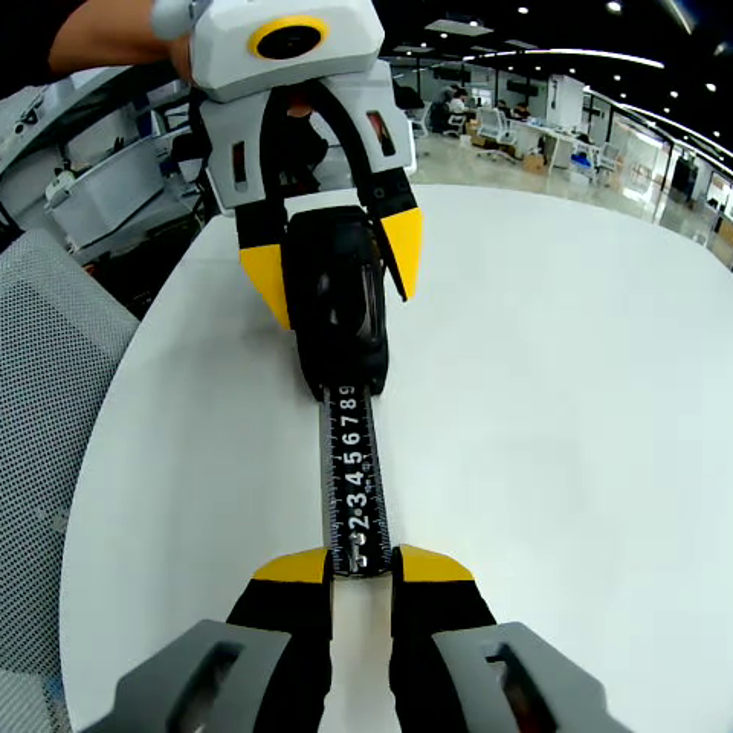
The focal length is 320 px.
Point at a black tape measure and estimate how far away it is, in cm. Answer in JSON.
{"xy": [358, 538], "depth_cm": 11.4}
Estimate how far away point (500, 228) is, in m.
0.30
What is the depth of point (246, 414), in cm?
17.3
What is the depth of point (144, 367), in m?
0.21
